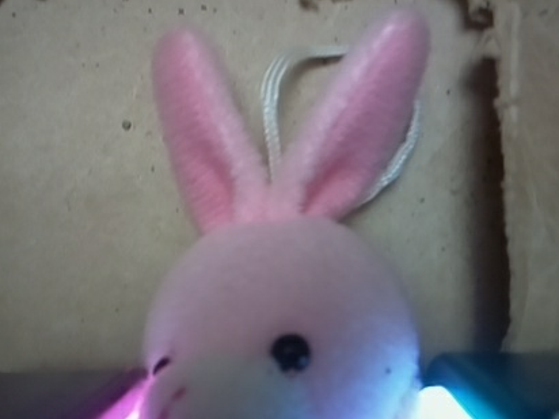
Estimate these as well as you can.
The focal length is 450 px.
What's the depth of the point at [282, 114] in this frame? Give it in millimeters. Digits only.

75

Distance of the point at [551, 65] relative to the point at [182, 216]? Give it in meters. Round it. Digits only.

0.07

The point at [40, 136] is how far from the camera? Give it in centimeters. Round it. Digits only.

7

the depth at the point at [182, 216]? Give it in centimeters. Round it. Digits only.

7

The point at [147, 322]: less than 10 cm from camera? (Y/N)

Y

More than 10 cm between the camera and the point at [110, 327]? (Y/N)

N

